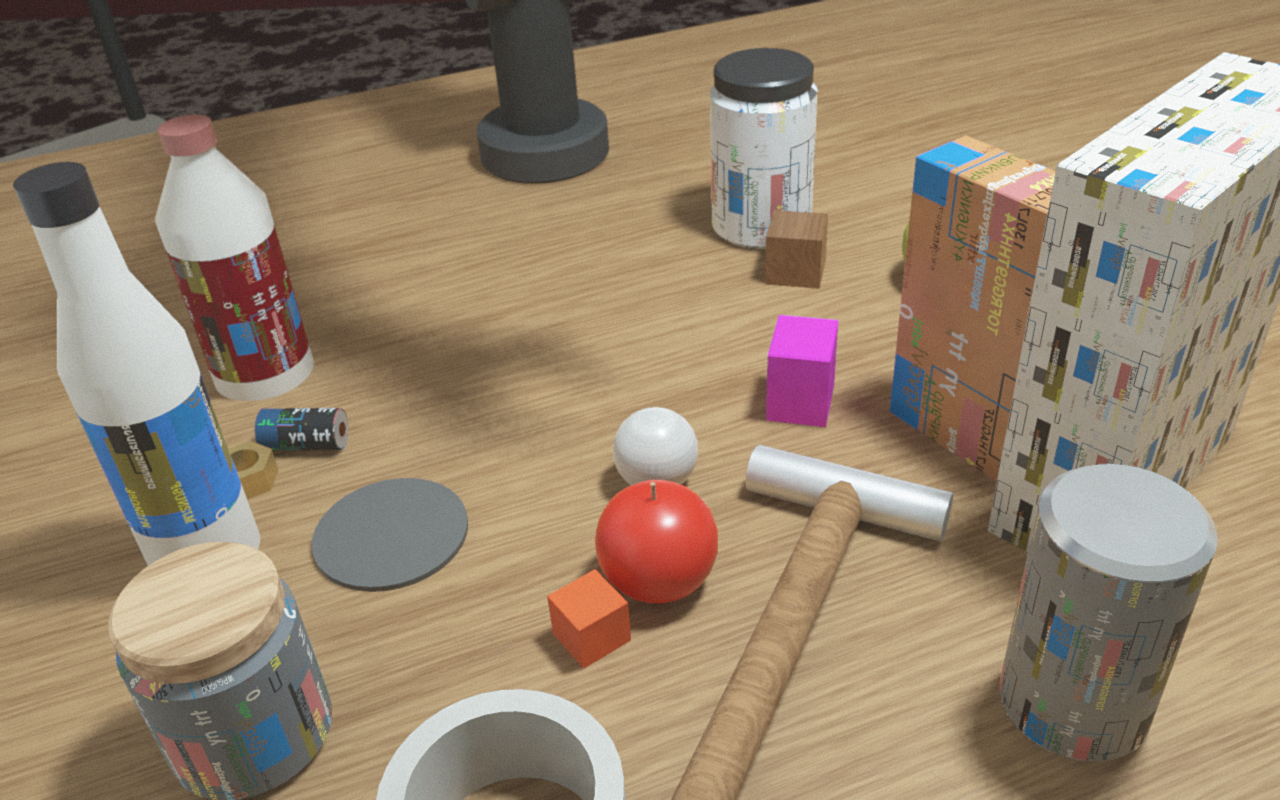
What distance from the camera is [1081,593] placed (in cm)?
43.1

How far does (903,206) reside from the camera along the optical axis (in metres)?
0.896

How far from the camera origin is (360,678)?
547 millimetres

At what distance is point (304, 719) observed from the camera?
0.492 meters

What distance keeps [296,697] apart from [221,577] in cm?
6.2

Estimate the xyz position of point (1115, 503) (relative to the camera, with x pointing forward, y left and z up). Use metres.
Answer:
(0.442, -0.190, -0.041)

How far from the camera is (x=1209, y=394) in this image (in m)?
0.570

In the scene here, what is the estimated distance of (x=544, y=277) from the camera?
2.756 feet

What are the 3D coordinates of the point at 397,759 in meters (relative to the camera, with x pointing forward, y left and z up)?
(0.453, 0.099, -0.147)

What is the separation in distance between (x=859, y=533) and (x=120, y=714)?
387 mm

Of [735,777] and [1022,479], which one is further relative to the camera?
[1022,479]

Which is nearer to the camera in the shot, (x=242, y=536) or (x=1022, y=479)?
(x=1022, y=479)

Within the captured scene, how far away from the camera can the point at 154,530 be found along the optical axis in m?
0.574

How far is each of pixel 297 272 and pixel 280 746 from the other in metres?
0.471

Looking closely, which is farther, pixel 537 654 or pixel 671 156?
pixel 671 156

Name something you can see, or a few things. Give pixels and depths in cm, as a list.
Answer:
- box (1150, 291): 46.6 cm
- hammer (798, 598): 53.9 cm

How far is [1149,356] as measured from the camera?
48.1 centimetres

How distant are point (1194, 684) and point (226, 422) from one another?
22.70 inches
